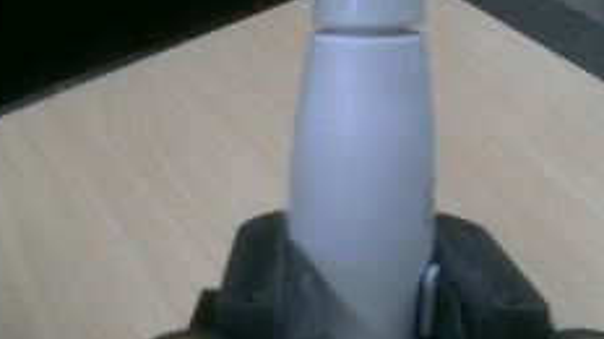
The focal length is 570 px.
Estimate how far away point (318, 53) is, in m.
0.084
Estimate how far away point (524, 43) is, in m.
0.500
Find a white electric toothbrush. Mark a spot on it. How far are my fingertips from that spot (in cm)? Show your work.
Where the fingertips would meet: at (348, 252), depth ≈ 11.2 cm
White electric toothbrush: at (363, 134), depth ≈ 8.2 cm
Forward = object depth − fingertip depth = 8.2 − 11.2 = -3.0 cm
Right of the fingertips ≈ 0.0 cm
Down from the fingertips ≈ -1.9 cm
Total distance = √(forward² + right² + down²) = √((-3.0)² + 0.0² + (-1.9)²) = 3.6 cm
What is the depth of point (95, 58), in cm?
63.8
